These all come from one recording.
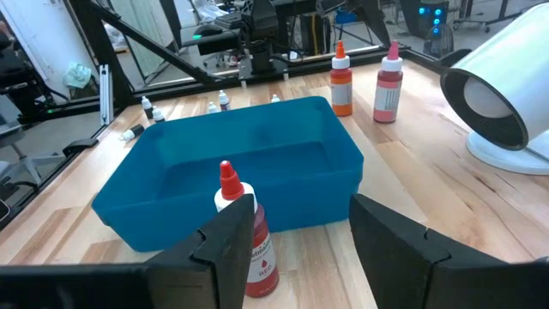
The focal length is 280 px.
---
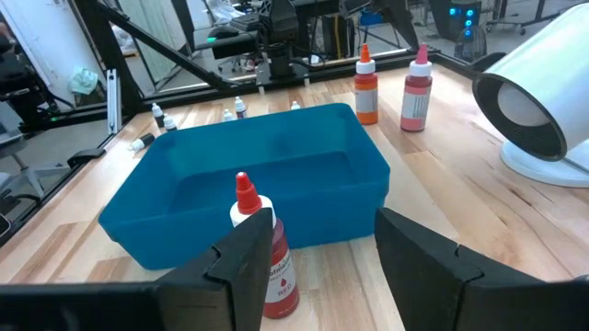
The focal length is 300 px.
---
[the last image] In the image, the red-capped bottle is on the right.
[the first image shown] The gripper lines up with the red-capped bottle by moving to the right.
